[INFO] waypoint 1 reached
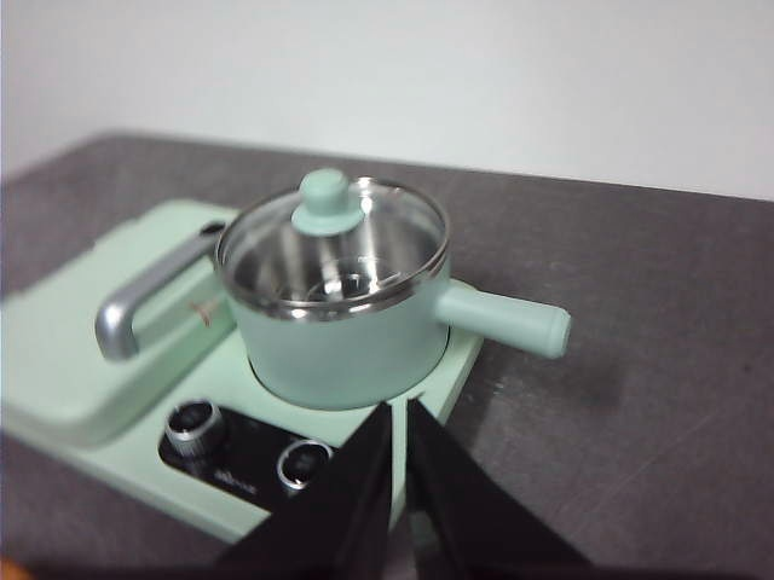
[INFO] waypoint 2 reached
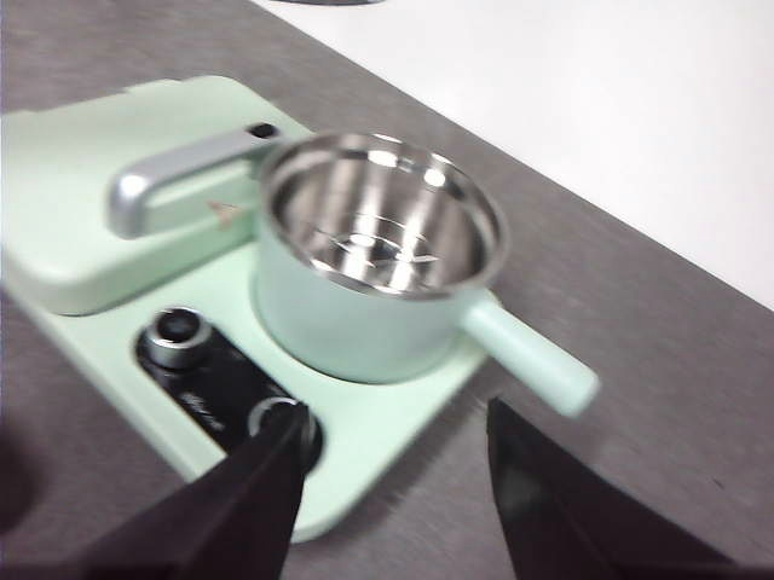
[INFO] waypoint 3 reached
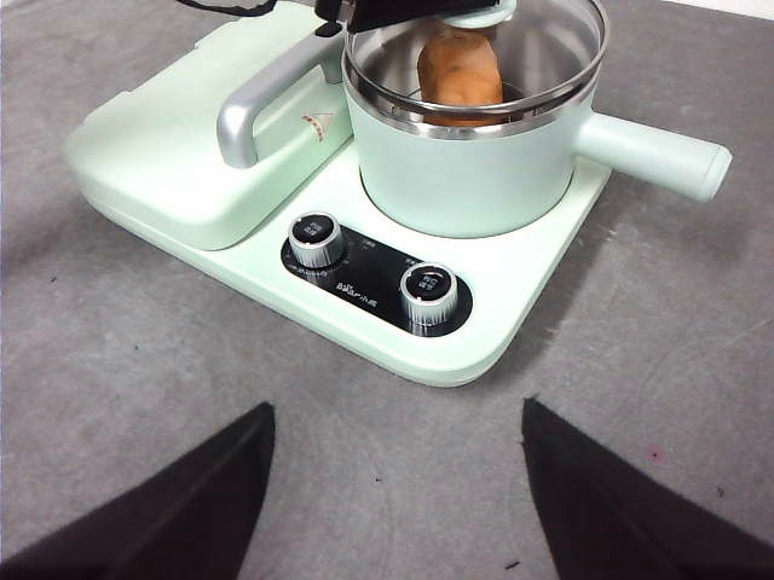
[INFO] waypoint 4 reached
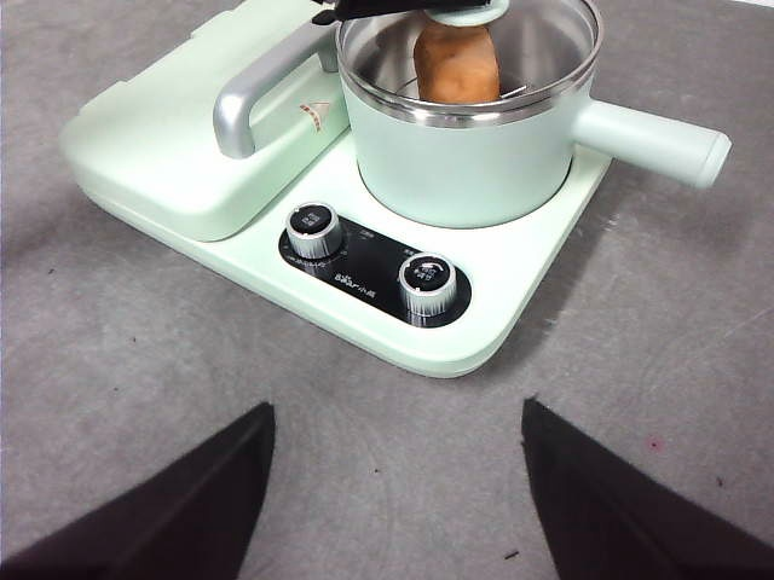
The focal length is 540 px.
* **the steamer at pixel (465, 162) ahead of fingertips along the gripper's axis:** 211 mm
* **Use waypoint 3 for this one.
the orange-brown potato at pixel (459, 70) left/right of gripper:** right
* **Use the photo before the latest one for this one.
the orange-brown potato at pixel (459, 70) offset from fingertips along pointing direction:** 251 mm
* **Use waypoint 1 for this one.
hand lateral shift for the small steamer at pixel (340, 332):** left 34 mm
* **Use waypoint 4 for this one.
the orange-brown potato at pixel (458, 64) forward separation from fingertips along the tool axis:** 248 mm
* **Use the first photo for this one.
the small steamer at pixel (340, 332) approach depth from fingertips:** 185 mm
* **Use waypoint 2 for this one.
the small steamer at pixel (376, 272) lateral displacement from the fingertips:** left 15 mm
